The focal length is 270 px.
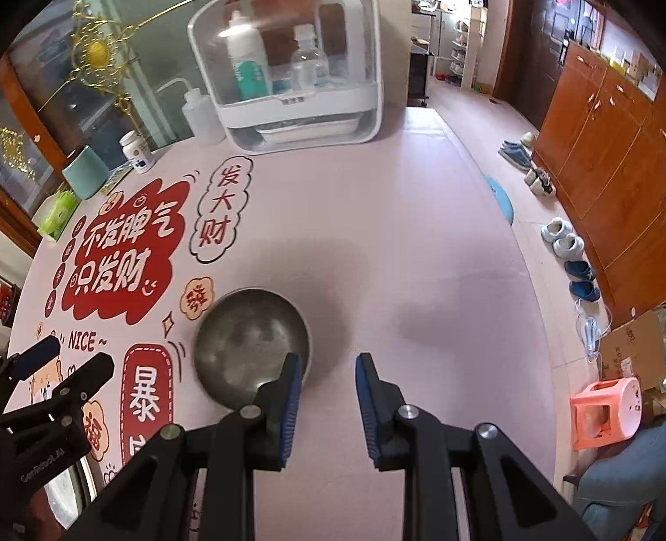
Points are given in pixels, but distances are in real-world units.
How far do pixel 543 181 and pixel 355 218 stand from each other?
1694 millimetres

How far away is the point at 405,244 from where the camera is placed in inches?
12.07

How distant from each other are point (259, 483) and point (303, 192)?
359mm

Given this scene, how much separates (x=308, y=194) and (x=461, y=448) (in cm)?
34.6

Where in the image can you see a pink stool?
(607,410)

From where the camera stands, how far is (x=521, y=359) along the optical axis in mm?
226

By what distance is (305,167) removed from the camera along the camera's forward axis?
391mm

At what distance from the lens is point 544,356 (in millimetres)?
223

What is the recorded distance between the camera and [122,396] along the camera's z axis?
9.24 inches

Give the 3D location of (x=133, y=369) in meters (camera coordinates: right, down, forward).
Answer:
(-0.254, 0.121, 0.253)

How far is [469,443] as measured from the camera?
60mm

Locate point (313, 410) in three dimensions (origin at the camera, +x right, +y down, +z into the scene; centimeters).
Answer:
(-1.8, 13.0, 22.5)

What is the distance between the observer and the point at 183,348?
26.4 cm

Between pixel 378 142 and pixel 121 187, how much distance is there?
567 millimetres

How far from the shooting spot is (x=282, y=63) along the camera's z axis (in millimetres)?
303

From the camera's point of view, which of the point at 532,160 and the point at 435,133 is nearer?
the point at 435,133

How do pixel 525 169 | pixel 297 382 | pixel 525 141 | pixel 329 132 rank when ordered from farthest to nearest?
pixel 525 141
pixel 525 169
pixel 329 132
pixel 297 382

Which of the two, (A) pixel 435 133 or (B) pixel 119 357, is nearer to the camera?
(B) pixel 119 357
